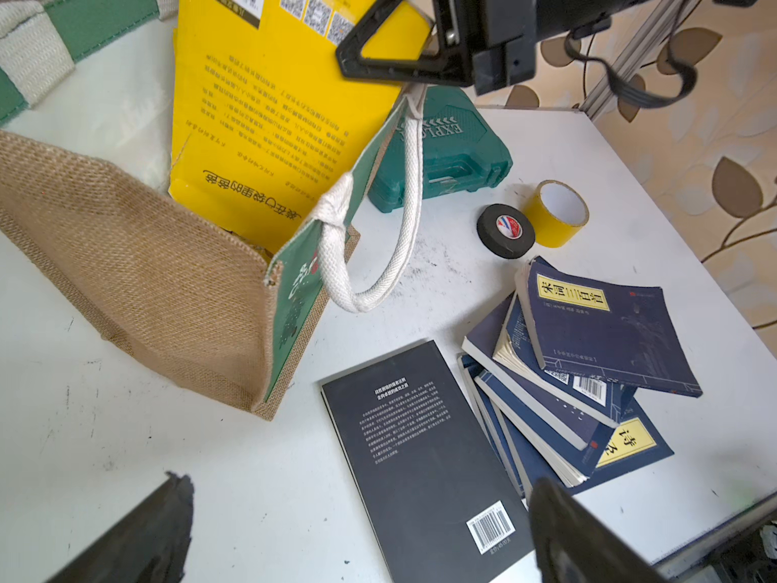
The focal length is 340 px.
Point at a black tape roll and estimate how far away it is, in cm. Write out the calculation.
Location: (506, 233)
Opposite edges: (482, 212), (528, 249)
Size in the image = sqrt((528 - 482)^2 + (249 - 212)^2) = 59 px
True size ≈ 8.4 cm
Depth = focal length * true size / size in the image = 340 * 8.4 / 59 = 48.4 cm
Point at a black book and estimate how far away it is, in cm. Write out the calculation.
Location: (445, 510)
Opposite edges: (364, 505), (493, 453)
Size in the image = sqrt((493 - 364)^2 + (505 - 453)^2) = 139 px
True size ≈ 14.1 cm
Depth = focal length * true size / size in the image = 340 * 14.1 / 139 = 34.5 cm
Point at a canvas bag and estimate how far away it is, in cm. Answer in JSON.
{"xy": [212, 313], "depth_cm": 17.4}
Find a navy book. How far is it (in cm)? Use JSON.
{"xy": [601, 328], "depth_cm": 38.7}
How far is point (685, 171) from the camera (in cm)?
66.6
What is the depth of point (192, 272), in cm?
15.1
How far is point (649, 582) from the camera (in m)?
0.06
